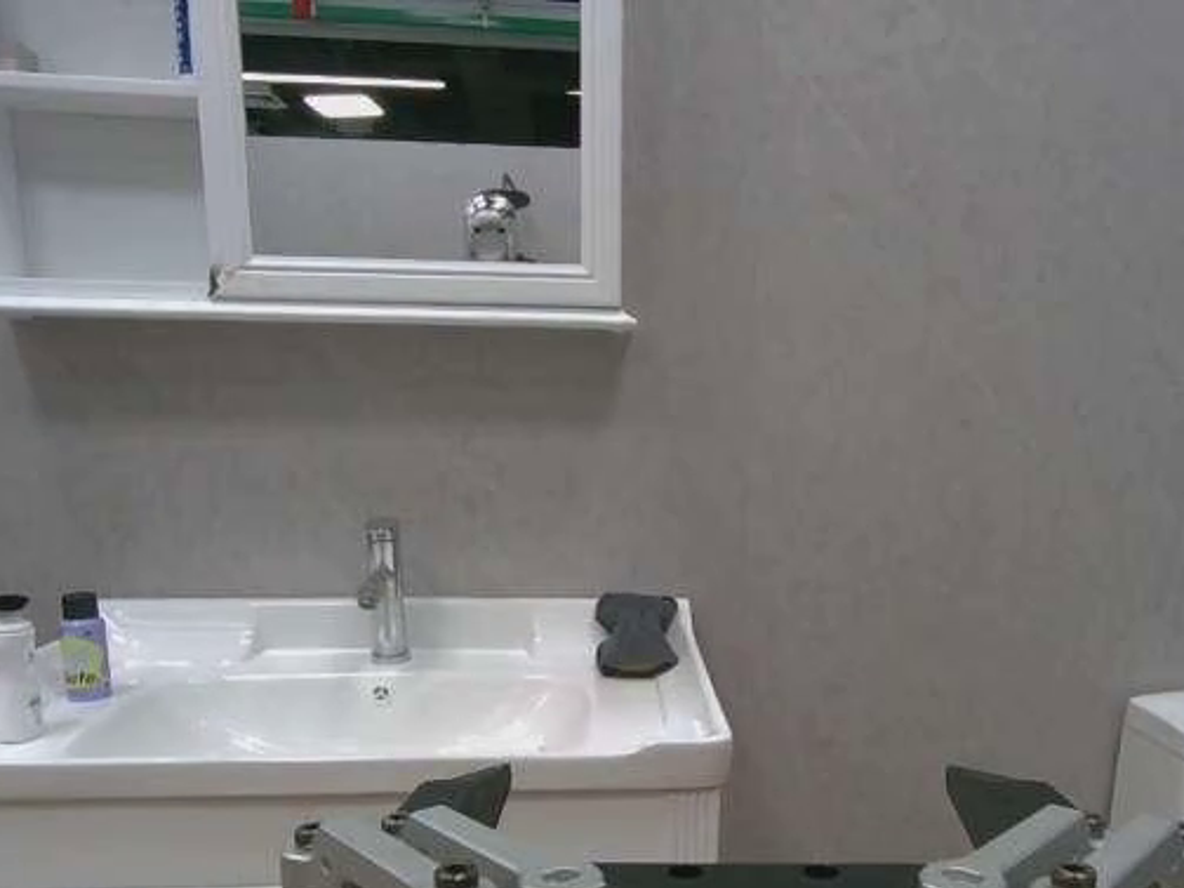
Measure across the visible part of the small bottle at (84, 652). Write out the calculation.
Actual size ≈ 12.3 cm
Opposite edges: (78, 591), (89, 701)
Size in pixels = √((89 − 78)² + (701 − 591)²) = 111 px
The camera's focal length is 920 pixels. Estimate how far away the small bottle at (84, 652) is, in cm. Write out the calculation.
Depth = focal length × actual size / size in pixels = 920 × 12.3 / 111 = 101.9 cm
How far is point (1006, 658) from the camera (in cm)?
133.1
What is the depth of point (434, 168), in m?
1.08
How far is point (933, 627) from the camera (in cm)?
131.4
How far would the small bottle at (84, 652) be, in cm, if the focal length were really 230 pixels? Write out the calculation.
Depth = focal length × actual size / size in pixels = 230 × 12.3 / 111 = 25.5 cm
